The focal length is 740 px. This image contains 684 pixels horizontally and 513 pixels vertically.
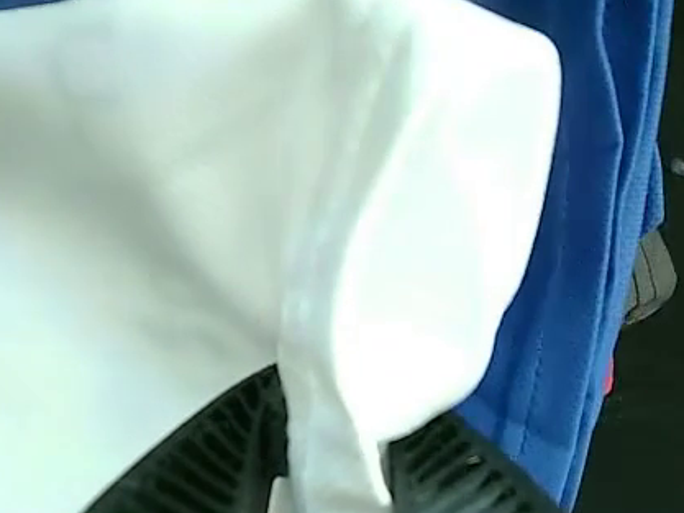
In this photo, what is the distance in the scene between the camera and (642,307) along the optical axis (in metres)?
0.295

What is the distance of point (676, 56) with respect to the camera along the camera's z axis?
0.302m

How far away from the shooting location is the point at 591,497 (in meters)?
0.284

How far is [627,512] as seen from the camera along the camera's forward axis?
0.287m

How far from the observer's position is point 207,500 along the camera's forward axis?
0.324 feet

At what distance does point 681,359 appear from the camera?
0.297 metres
